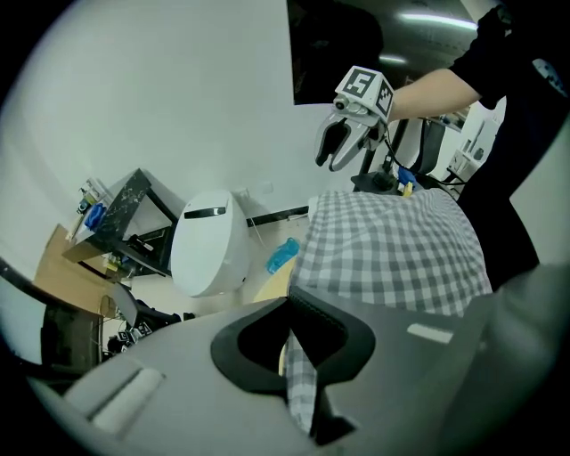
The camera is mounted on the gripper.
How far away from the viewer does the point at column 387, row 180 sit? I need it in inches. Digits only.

22.3

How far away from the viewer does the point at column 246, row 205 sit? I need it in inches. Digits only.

41.5

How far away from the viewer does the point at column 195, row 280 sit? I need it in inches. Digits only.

21.8

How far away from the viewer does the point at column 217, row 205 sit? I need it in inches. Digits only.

29.4

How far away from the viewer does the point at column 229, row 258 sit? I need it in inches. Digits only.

25.8

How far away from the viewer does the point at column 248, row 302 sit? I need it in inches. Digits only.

34.8

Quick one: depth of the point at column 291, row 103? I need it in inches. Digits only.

22.6

